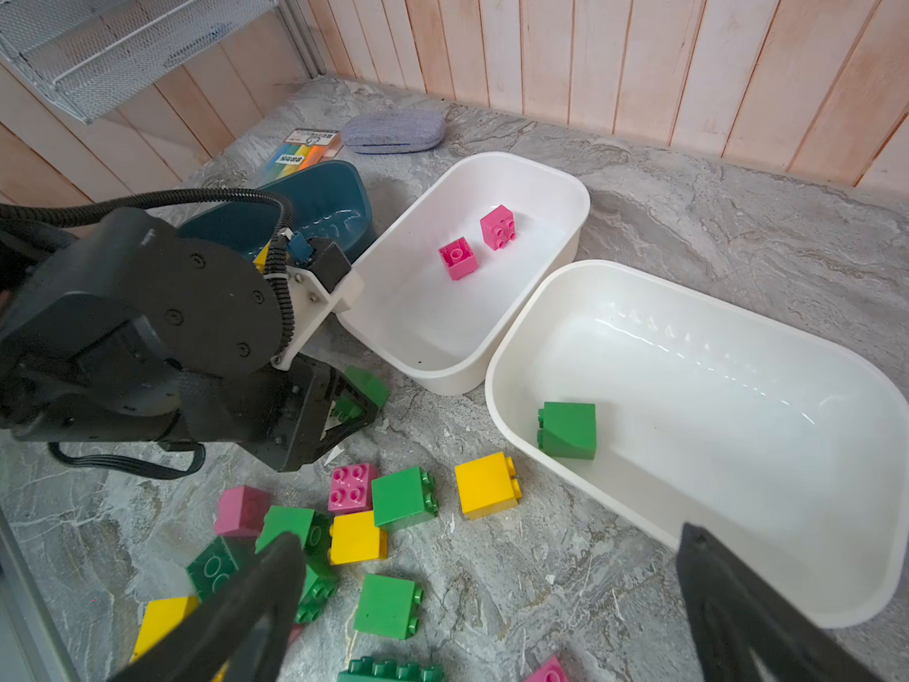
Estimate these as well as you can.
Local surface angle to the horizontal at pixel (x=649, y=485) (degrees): 1
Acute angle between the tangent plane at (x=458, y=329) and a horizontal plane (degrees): 2
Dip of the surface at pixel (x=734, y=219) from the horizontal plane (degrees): 0
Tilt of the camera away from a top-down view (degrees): 34
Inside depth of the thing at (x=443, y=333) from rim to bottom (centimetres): 6.2
